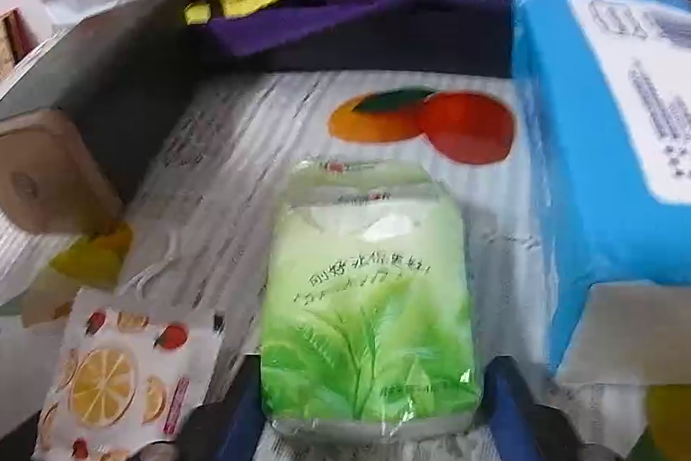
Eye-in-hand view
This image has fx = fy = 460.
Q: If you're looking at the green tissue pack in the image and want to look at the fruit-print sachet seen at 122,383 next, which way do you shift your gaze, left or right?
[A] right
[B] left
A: [B]
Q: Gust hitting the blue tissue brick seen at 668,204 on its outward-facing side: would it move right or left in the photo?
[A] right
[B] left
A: [B]
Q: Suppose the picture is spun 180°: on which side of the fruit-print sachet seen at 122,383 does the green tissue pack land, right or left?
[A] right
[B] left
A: [B]
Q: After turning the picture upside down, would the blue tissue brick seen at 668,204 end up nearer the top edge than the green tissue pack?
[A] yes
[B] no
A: [B]
